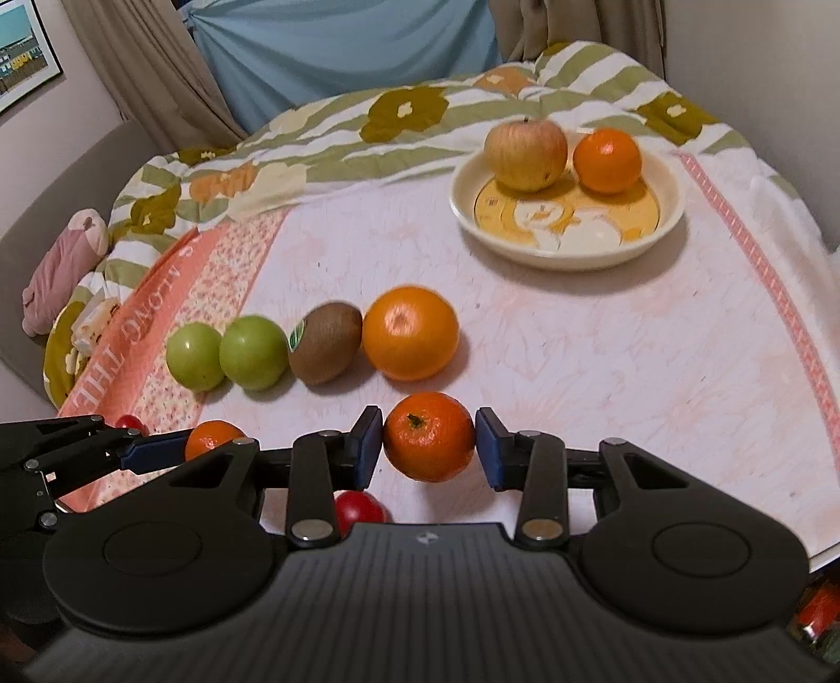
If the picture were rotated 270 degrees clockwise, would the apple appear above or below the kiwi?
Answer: above
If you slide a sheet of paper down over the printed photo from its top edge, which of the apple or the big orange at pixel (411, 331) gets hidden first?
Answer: the apple
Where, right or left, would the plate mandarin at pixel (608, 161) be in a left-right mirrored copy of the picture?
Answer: left
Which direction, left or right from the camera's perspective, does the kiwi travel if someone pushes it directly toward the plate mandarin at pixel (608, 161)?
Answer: right
